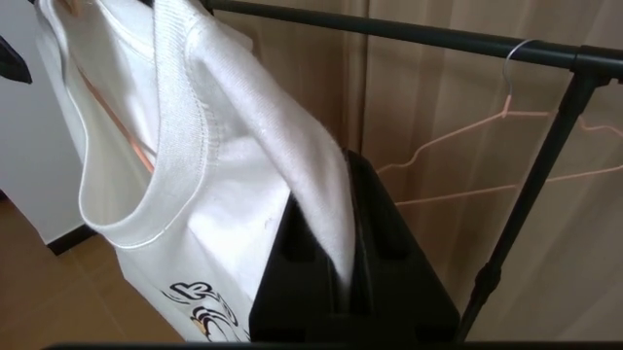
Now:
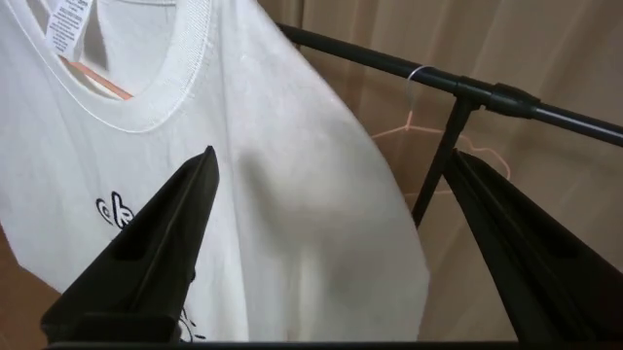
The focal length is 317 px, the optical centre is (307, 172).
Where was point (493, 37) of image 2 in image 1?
out of view
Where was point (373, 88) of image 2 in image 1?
[454, 75]
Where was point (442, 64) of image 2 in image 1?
[540, 37]
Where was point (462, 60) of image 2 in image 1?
[569, 28]
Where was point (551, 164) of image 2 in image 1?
out of view
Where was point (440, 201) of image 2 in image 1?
[543, 196]
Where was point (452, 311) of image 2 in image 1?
[565, 323]
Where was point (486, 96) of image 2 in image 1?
[618, 67]
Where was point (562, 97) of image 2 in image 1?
out of view
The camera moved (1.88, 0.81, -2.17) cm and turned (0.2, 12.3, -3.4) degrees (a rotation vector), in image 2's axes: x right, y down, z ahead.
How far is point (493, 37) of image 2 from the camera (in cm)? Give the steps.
Match in image 1: out of view, so can't triangulate
Depth ≈ 55.1 cm
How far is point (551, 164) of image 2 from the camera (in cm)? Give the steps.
Match in image 1: out of view, so can't triangulate
Depth ≈ 58.1 cm
